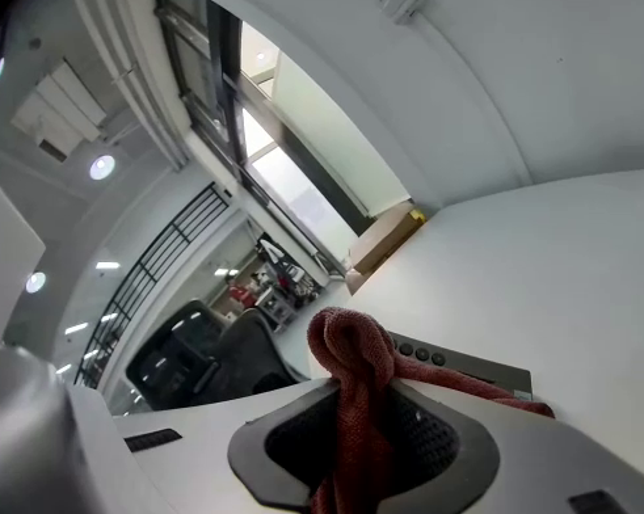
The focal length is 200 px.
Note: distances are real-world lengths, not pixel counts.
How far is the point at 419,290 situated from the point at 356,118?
56.5 cm

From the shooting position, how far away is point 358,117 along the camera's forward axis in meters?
0.561

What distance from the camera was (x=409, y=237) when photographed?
577mm

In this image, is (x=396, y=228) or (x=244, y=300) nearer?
(x=396, y=228)

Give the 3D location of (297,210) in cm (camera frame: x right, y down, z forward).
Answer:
(-38.2, -70.1, 303.0)

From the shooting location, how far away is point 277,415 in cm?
6.1

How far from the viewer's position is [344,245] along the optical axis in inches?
122.87

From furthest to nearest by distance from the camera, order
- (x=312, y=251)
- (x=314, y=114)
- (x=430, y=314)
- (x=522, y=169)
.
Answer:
(x=312, y=251) > (x=314, y=114) > (x=522, y=169) > (x=430, y=314)

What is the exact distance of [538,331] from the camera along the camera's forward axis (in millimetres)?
112

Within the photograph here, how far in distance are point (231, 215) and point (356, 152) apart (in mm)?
3786

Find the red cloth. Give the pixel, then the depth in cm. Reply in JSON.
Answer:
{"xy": [352, 370], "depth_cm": 8.6}

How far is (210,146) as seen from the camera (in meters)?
3.477

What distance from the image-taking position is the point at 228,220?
4.275 metres

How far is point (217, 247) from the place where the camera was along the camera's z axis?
14.012 ft

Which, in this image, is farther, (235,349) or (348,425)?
(235,349)

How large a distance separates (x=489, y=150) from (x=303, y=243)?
3387 mm

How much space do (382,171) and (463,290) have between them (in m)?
1.049

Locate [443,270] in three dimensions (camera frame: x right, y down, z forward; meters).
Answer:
(0.220, 0.021, 0.315)
